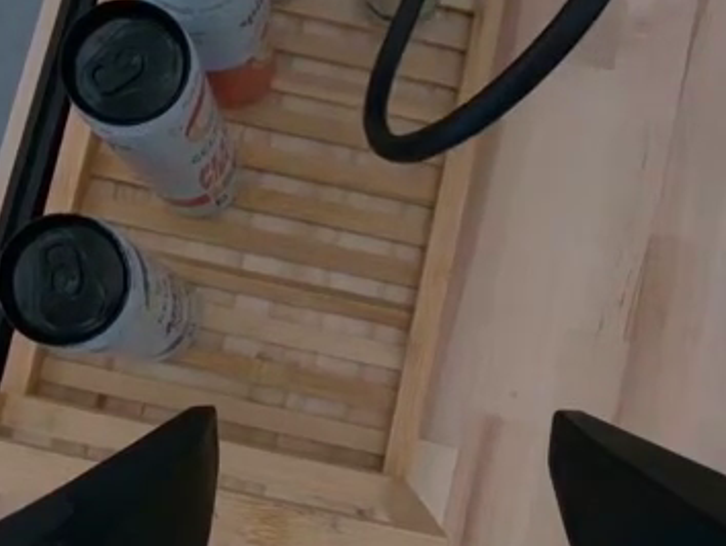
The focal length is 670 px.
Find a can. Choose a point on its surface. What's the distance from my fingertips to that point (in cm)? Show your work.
Where the fingertips would meet: at (402, 447), depth: about 11.0 cm
Can: at (93, 300), depth: about 26.6 cm
Ahead = object depth - fingertip depth = 26.6 - 11.0 = 15.6 cm
Right of the fingertips: about -11.0 cm
Down from the fingertips: about -3.1 cm
Total distance = sqrt(ahead^2 + right^2 + down^2) = sqrt(15.6^2 + (-11.0)^2 + (-3.1)^2) = 19.3 cm
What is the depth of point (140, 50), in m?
0.275
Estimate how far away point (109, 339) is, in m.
0.276
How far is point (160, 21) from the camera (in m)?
0.274
